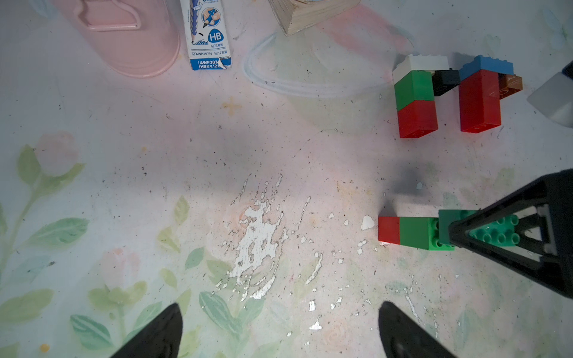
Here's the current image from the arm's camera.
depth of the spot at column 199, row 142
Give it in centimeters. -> ~24.2 cm
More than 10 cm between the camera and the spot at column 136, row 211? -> Yep
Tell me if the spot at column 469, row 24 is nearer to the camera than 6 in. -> Nope
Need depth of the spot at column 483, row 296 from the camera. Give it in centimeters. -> ~30.2 cm
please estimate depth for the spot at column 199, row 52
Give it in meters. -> ~0.237 m
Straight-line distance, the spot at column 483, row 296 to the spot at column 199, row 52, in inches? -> ~19.9 in
